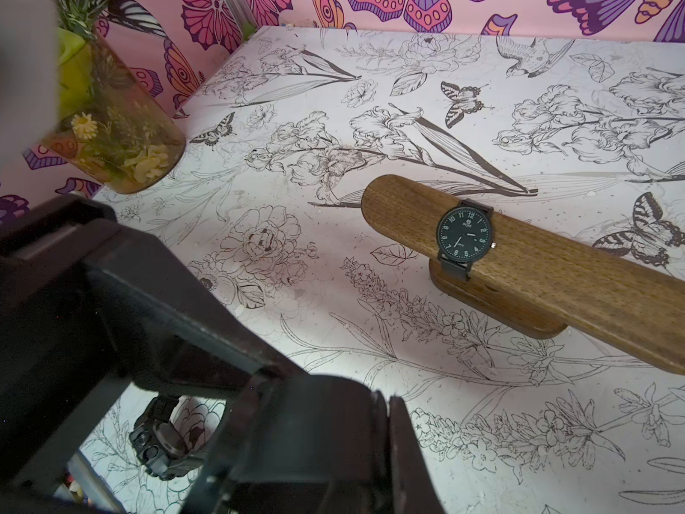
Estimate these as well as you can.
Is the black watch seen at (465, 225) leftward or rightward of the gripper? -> Right.
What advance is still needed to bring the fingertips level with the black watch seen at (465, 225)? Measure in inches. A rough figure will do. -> 5 in.
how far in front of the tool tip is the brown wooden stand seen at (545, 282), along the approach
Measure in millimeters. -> 101 mm.
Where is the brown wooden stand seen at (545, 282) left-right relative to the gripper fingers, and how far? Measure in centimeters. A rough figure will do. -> Right by 11 cm.
